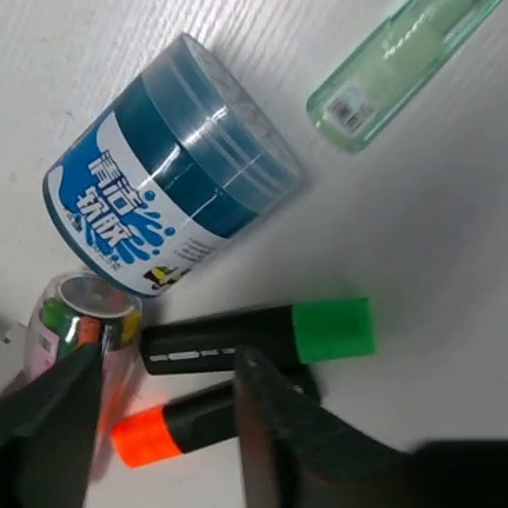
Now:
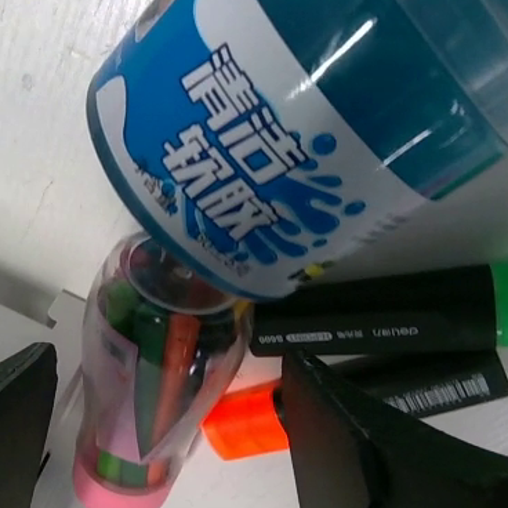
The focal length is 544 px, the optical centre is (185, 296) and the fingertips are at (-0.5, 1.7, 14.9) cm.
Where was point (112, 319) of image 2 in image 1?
[45, 321]
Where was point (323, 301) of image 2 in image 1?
[192, 329]
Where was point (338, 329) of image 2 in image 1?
[202, 348]
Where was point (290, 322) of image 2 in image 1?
[170, 342]
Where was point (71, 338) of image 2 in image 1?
[17, 352]
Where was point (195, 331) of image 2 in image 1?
[97, 327]
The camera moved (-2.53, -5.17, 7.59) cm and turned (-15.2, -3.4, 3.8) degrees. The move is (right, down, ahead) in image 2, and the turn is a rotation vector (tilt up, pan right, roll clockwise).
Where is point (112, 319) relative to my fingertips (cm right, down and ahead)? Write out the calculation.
Same point in image 1: (45, 321)
Lens distortion: small
Without the rotation = (45, 321) rotated by (15.2, 3.4, -3.8) degrees = (74, 184)
Disparity in y = 184 − 319 = -135 px
Pixels from centre = 184 − 296 = -112 px
Depth = (focal length × move down − pixels from centre × move ahead) / disparity = (544 × (-5.17) − (-112) × 7.59) / (-135) = (-2812.48 − (-850.08)) / (-135) = -1962.4 / (-135) = 14.5 cm
Right of the camera = (x − centre x) × depth / focal length = (112 − 185) × 14.5 / 544 = -1.9 cm
Down from the camera = (y − centre y) × depth / focal length = (319 − 296) × 14.5 / 544 = 0.6 cm
From the fingertips = (right, down, depth) − fingertips = (-1.9, 0.6, 14.5) − (-0.5, 1.7, 14.9) = (-1.4, -1.1, -0.4) cm
Would the fingertips close on that exact spot? maybe
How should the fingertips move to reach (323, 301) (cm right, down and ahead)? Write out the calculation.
Same point in image 1: (192, 329)
Lens distortion: small
Without the rotation = (192, 329) rotated by (15.2, 3.4, -3.8) degrees = (222, 181)
Disparity in y = 181 − 301 = -120 px
Pixels from centre = 181 − 296 = -115 px
Depth = (focal length × move down − pixels from centre × move ahead) / disparity = (544 × (-5.17) − (-115) × 7.59) / (-120) = (-2812.48 − (-872.85)) / (-120) = -1939.63 / (-120) = 16.2 cm
Right of the camera = (x − centre x) × depth / focal length = (323 − 185) × 16.2 / 544 = 4.1 cm
Down from the camera = (y − centre y) × depth / focal length = (301 − 296) × 16.2 / 544 = 0.1 cm
From the fingertips = (right, down, depth) − fingertips = (4.1, 0.1, 16.2) − (-0.5, 1.7, 14.9) = (4.6, -1.6, 1.3) cm
Would the fingertips close on that exact spot? no
